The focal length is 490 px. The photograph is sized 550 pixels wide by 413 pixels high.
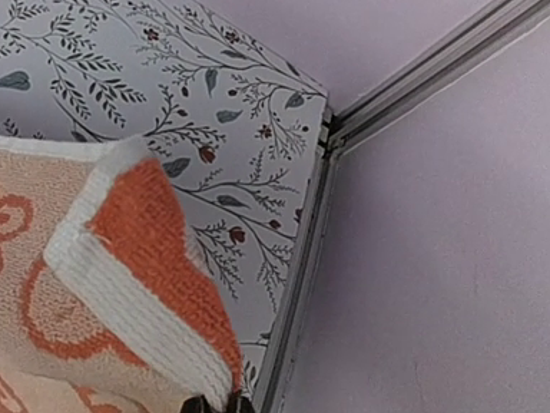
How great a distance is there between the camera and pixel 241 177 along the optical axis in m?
0.426

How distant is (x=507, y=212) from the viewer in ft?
1.064

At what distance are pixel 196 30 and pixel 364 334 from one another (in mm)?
323

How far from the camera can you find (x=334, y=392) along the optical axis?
1.243 feet

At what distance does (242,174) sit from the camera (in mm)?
428

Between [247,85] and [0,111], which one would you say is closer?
[0,111]

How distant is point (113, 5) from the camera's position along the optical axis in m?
0.408

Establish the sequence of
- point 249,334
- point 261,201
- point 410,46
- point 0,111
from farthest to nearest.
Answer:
point 410,46 > point 261,201 > point 249,334 > point 0,111

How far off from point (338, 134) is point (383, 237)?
0.522 ft

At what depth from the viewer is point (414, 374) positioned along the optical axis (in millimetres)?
324

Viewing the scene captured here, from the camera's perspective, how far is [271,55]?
50.4cm

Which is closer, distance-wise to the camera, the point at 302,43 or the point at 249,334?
the point at 249,334

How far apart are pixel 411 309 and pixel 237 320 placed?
135 millimetres

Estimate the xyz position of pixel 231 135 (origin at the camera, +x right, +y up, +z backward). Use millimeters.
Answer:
(-39, 64, -435)

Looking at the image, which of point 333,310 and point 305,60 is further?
point 305,60

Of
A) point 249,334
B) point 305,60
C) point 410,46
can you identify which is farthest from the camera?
point 305,60

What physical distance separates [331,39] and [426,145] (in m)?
0.145

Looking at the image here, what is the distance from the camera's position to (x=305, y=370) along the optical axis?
0.418m

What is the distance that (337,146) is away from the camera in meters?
0.549

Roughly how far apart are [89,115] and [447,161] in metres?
0.304

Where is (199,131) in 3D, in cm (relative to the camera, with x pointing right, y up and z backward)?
(-6.5, 6.5, -41.6)

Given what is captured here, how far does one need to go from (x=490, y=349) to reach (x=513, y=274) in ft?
0.166

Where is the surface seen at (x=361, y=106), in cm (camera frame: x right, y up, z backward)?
(9.7, 10.9, -52.8)
